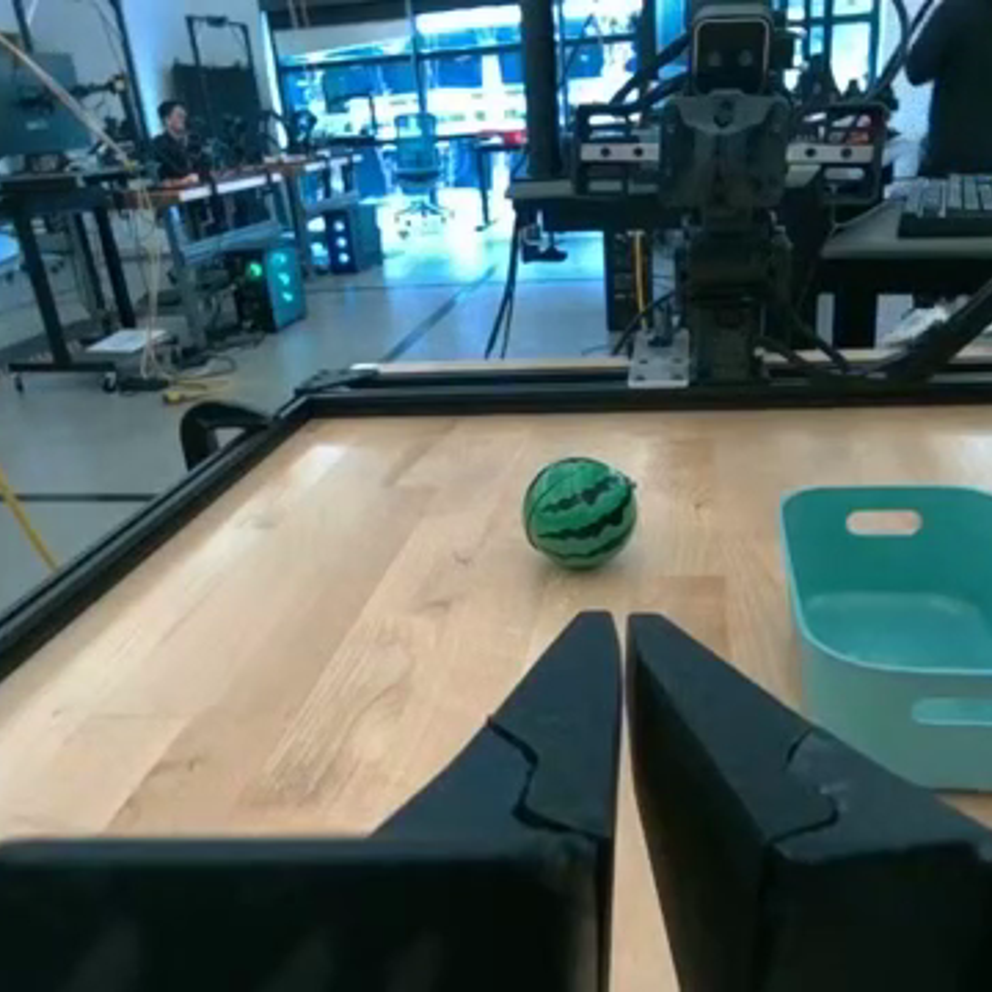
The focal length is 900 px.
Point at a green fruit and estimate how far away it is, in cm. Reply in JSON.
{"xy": [582, 494], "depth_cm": 46.3}
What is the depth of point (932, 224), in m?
1.04
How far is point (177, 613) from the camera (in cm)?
47.7
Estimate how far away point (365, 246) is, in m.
5.03
